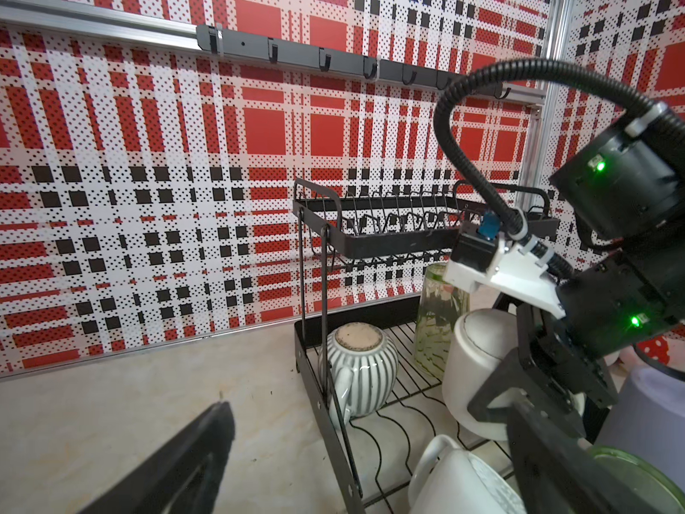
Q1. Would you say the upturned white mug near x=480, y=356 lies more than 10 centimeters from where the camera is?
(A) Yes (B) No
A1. (A) Yes

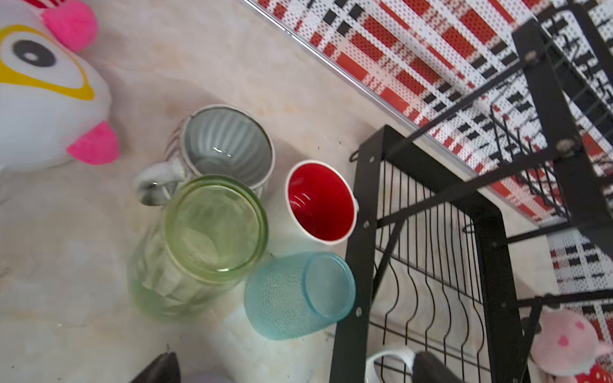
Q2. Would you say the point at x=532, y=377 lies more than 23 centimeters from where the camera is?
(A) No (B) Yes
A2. (B) Yes

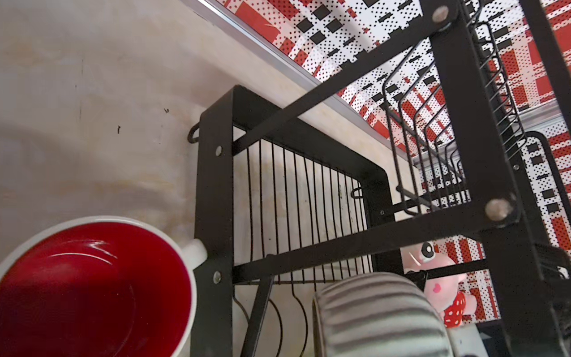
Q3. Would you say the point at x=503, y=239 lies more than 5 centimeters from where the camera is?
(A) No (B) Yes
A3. (B) Yes

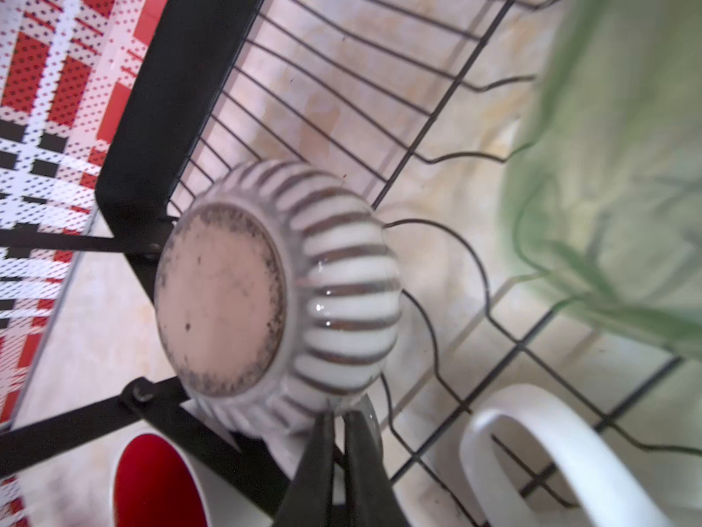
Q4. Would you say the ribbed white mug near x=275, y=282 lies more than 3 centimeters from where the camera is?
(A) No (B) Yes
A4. (B) Yes

